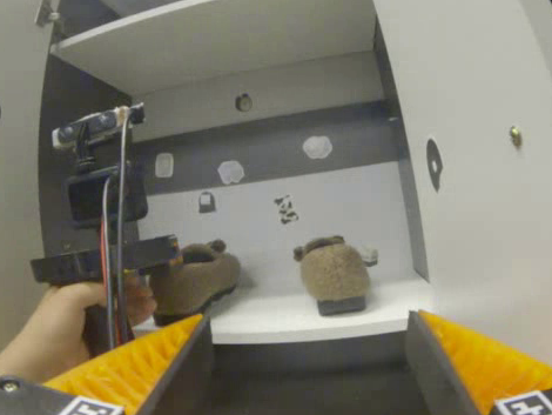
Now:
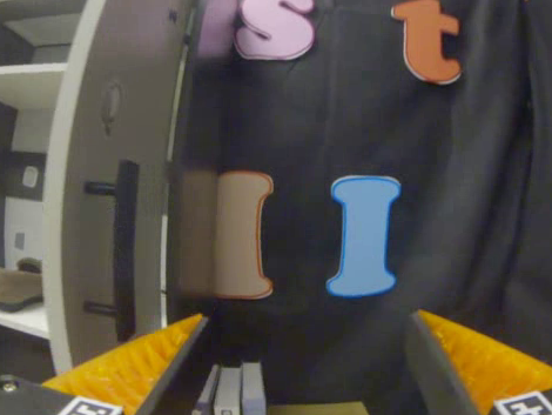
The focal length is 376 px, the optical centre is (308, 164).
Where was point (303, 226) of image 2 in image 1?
hidden
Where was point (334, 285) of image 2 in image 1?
hidden
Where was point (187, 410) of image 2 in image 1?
on the gripper
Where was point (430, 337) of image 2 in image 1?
on the gripper
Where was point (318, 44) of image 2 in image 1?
out of view
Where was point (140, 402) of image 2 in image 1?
on the gripper
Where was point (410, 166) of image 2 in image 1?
out of view
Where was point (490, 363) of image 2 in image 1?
on the gripper
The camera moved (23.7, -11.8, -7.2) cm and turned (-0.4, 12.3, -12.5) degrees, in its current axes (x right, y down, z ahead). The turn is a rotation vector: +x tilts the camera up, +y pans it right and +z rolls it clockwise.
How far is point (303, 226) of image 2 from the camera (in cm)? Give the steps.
Same point in image 1: hidden, so can't triangulate
Depth by eye: about 83.8 cm
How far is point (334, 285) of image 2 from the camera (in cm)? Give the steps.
Same point in image 1: hidden, so can't triangulate
Depth by eye: about 83.3 cm
